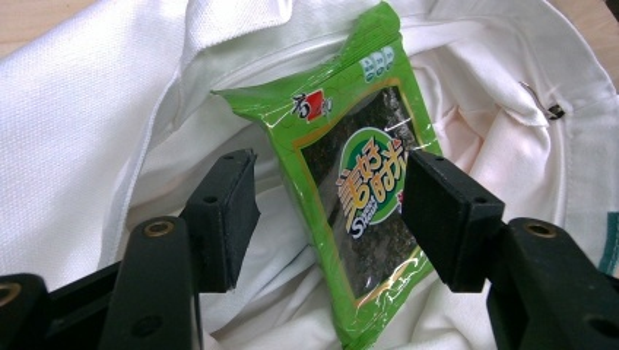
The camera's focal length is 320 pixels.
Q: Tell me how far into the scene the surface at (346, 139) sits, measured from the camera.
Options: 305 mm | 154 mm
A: 154 mm
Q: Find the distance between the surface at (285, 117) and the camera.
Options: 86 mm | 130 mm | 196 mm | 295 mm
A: 130 mm
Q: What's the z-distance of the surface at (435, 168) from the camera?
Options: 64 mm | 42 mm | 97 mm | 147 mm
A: 97 mm
